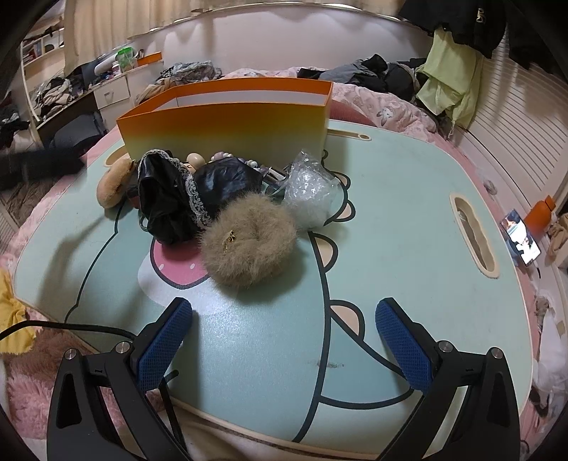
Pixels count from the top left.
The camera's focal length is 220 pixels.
between the pale green lap table @ (391, 199) and the tan furry scrunchie @ (249, 245) which is further from camera
1: the tan furry scrunchie 2: the pale green lap table
Answer: 2
between the orange open box @ (227, 117) and the surface at (218, 181) which is further from camera
1: the orange open box @ (227, 117) 2: the surface at (218, 181)
Answer: 1
between the surface at (414, 338) and the surface at (191, 234) which is further from camera
1: the surface at (414, 338) 2: the surface at (191, 234)
Answer: 2
between the surface at (409, 342) and the surface at (335, 255) which is further from camera
1: the surface at (409, 342) 2: the surface at (335, 255)
Answer: 2
between the surface at (180, 129) and the surface at (180, 309) which is further from camera
1: the surface at (180, 309) 2: the surface at (180, 129)
Answer: 2
Could you tell me how far apart the orange open box @ (227, 117) and the surface at (409, 342) really are?
1: 27.3 cm 2: 12.8 cm 3: 39.8 cm 4: 18.7 cm
Answer: 4
Compute the norm of the vector from the pale green lap table @ (391, 199) to the surface at (180, 309).
1: 4.2 cm 2: 2.1 cm 3: 17.6 cm 4: 8.6 cm
Answer: 3
